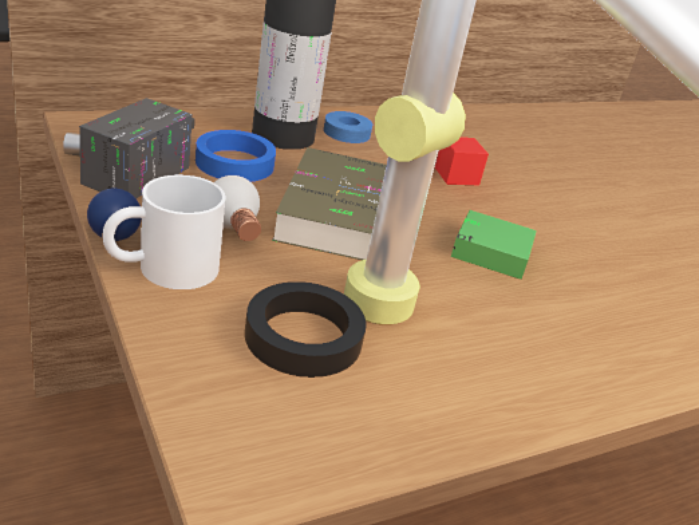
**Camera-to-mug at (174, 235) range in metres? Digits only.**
0.684

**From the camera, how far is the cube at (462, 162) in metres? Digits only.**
0.997

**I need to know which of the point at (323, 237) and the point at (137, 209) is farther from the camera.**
point at (323, 237)

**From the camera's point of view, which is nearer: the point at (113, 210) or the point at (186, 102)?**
point at (113, 210)

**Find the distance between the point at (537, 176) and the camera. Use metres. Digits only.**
1.087

